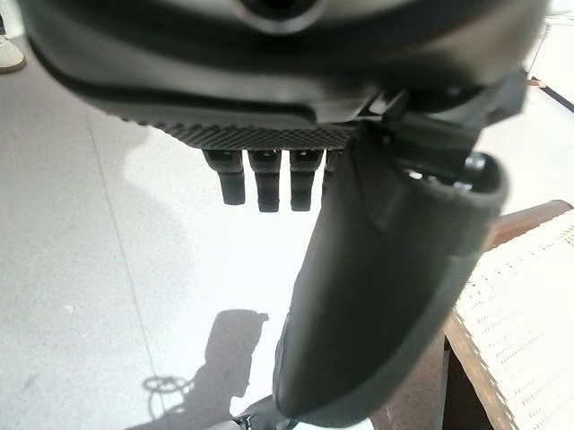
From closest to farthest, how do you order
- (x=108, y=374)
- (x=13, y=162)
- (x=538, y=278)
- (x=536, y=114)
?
1. (x=538, y=278)
2. (x=108, y=374)
3. (x=13, y=162)
4. (x=536, y=114)

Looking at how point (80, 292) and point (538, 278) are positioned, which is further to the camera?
point (80, 292)

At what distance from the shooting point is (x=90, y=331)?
557 mm

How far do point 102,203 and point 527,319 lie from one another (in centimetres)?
83.7

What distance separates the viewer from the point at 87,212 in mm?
689

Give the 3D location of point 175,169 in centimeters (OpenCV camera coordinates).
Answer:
(-32.4, -11.3, 79.4)

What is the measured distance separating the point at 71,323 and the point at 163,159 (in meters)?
0.443

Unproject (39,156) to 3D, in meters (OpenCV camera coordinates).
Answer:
(-0.657, -0.141, 0.750)

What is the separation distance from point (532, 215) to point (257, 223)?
1.787 feet

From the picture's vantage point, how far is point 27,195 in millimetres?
688

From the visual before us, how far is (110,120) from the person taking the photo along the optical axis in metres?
0.853

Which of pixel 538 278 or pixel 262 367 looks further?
pixel 262 367

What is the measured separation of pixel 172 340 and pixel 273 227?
331 millimetres

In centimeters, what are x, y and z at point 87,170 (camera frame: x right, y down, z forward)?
(-53.2, -10.4, 75.1)

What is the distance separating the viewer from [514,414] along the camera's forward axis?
0.875 ft

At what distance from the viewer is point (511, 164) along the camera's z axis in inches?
39.63

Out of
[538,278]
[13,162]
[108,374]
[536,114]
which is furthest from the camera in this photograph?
[536,114]

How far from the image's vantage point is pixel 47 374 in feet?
1.672

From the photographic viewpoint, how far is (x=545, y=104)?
1.239 metres

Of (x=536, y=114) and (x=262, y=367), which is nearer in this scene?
(x=262, y=367)

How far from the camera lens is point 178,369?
1.804 feet

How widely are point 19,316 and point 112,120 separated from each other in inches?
21.86

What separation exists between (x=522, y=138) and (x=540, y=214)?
928 mm
